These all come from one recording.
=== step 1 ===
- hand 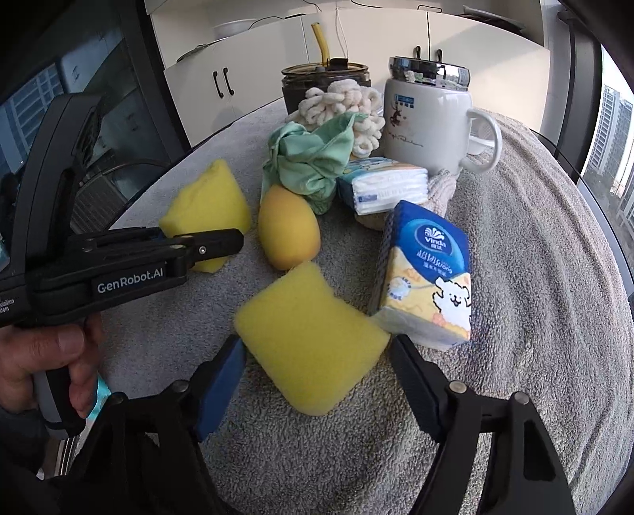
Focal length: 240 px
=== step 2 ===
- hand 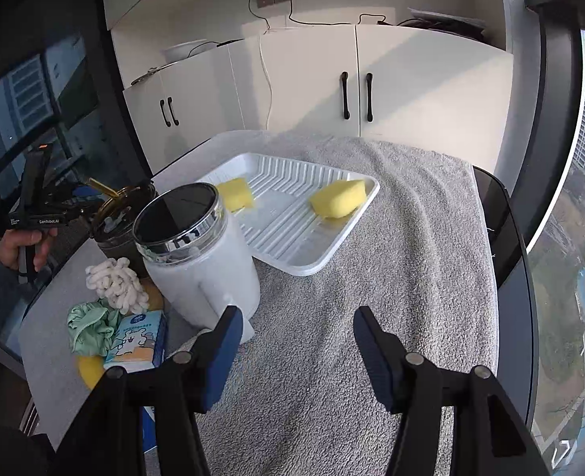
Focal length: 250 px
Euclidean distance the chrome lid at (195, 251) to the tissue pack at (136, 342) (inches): 4.2
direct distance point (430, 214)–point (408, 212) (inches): 1.5
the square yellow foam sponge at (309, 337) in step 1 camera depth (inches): 4.0
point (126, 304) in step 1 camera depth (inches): 6.5
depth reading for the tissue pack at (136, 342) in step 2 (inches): 6.5
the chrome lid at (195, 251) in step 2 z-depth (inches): 6.0
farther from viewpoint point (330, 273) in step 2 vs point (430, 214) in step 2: point (430, 214) in step 2
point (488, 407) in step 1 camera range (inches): 2.3
